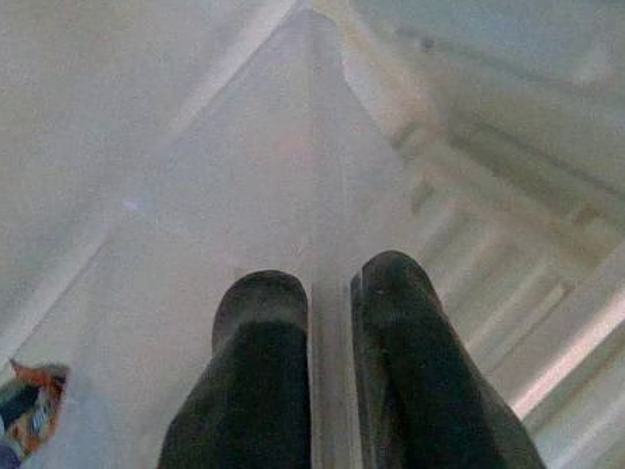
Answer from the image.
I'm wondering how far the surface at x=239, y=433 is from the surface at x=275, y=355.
about 1.2 cm
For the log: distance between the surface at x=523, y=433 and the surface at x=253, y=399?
about 3.3 cm
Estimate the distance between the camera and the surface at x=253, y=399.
about 6.5 cm
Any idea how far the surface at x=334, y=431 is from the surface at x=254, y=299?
about 2.5 cm
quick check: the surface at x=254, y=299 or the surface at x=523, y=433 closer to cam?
the surface at x=523, y=433
